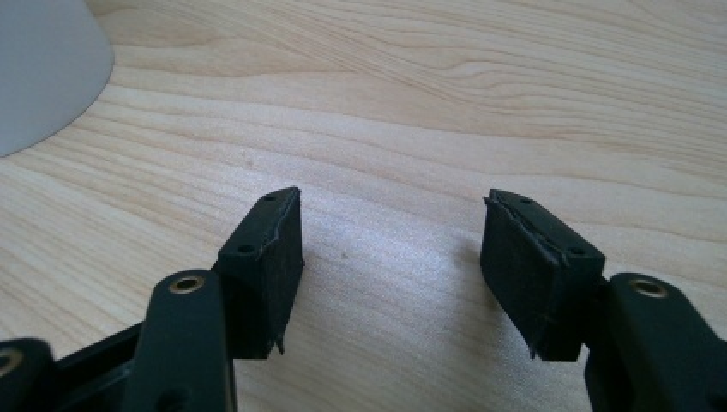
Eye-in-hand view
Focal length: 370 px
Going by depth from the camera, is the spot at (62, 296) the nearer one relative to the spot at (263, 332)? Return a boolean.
false
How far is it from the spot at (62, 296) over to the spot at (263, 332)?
7.4 cm
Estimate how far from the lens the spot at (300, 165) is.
12.4 cm
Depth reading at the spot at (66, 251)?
10.9 cm
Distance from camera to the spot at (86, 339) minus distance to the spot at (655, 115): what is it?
-4.0 cm
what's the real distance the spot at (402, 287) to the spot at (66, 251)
9.9 cm
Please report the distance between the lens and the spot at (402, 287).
10.4 cm
